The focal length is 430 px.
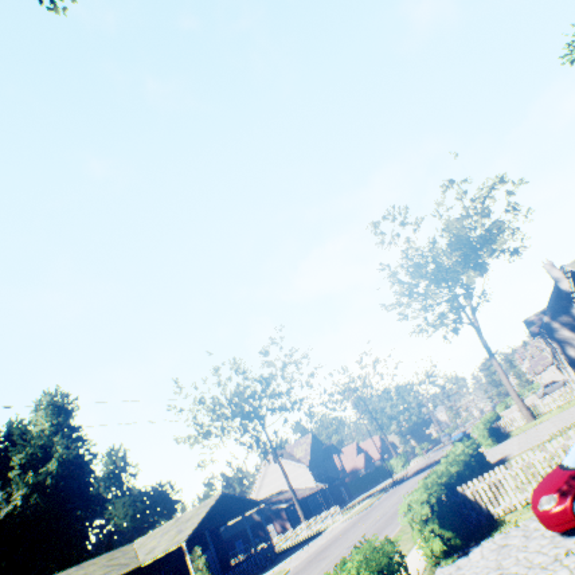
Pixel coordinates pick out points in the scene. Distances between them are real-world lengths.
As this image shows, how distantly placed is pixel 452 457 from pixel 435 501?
7.03m

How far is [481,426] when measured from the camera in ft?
107

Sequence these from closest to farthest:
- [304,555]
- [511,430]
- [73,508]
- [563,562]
[563,562]
[304,555]
[511,430]
[73,508]

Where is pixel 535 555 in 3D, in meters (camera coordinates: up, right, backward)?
(-5.70, 5.31, -8.59)

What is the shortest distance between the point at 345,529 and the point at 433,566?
2143 cm

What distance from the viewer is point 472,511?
13017mm

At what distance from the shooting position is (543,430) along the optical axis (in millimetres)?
26071

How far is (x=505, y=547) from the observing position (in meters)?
9.98

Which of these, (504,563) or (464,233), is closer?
(504,563)

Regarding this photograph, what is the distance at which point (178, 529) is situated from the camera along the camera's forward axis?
1358 inches

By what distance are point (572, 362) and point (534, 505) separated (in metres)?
38.5

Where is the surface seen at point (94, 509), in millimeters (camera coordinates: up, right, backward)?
(-31756, -26914, -63846)

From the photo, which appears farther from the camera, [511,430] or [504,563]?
[511,430]

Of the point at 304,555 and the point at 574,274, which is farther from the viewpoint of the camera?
the point at 304,555

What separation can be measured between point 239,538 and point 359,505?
1845cm

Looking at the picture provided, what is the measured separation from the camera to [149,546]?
3539 cm

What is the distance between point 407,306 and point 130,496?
60.8 meters

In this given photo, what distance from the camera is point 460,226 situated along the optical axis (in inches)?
1384

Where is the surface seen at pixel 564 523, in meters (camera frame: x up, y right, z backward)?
(-4.90, 5.80, -8.34)

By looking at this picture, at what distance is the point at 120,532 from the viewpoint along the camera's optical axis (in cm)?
7580

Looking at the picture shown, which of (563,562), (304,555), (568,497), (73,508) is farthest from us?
(73,508)

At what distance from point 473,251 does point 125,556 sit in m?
38.5

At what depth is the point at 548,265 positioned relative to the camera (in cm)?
4230
